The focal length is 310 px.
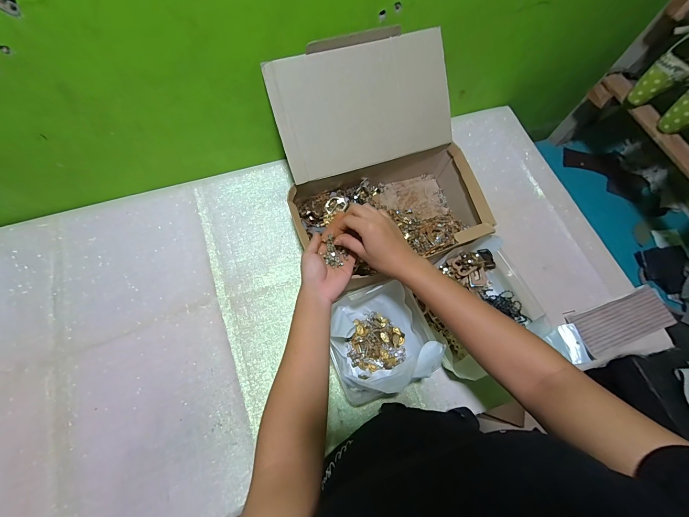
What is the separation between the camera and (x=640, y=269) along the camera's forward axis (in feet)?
2.592

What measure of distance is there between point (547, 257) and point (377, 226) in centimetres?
44.1

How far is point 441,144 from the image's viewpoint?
0.596 meters

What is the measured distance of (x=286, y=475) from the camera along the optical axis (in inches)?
11.19

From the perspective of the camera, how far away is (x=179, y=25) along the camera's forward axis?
16.00 inches

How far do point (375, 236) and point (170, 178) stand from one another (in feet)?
1.611

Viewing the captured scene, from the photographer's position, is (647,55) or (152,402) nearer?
(152,402)

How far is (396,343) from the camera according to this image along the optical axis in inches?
21.38

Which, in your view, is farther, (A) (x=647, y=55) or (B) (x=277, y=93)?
(A) (x=647, y=55)

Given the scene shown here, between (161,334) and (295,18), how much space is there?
0.554 metres

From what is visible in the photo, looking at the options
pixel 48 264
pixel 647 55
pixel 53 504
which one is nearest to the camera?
pixel 53 504

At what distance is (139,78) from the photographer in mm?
447

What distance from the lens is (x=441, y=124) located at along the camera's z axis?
0.579m

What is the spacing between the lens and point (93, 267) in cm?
57.3

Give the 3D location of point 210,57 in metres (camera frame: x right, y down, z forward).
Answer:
(-0.198, -0.295, 0.450)

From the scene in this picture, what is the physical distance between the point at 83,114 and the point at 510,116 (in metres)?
0.865

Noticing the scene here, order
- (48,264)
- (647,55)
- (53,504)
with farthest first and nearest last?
(647,55), (48,264), (53,504)

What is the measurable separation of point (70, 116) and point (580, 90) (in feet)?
3.668

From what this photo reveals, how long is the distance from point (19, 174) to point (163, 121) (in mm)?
268

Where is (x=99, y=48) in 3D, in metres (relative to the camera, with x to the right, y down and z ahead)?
(-0.320, -0.274, 0.399)

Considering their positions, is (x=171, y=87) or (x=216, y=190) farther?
(x=216, y=190)

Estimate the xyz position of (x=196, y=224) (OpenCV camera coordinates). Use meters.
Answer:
(-0.299, -0.069, 0.619)

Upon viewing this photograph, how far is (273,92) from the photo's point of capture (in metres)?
0.492
